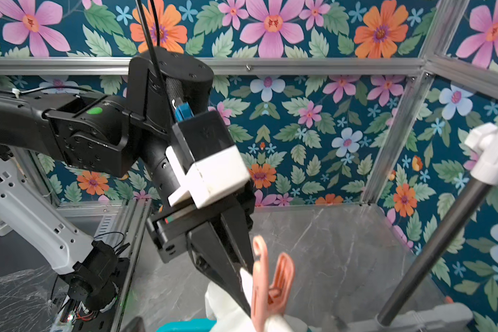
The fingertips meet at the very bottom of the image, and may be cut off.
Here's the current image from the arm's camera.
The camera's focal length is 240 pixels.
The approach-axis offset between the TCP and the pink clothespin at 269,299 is 2 in.
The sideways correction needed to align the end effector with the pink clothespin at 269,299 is 1 in to the right.
